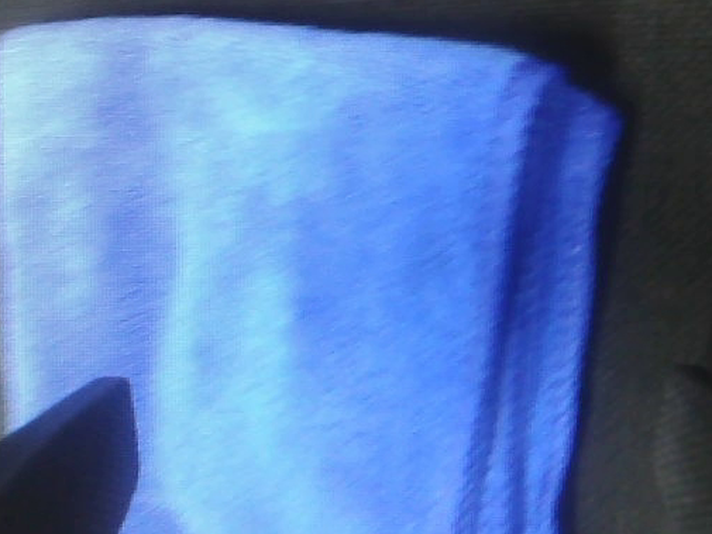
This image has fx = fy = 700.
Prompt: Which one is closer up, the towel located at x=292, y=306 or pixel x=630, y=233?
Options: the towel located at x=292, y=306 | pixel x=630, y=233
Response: pixel x=630, y=233

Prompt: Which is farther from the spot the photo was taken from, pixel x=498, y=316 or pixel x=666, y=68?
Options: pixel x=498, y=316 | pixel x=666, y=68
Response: pixel x=498, y=316

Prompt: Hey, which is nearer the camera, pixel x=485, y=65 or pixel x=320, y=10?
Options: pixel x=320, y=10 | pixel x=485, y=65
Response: pixel x=485, y=65

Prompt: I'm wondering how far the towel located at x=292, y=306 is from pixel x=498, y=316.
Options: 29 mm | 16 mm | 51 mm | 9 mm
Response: 51 mm

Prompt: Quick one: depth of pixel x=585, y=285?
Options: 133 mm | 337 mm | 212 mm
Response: 133 mm

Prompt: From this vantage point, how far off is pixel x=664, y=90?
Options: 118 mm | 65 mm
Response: 118 mm

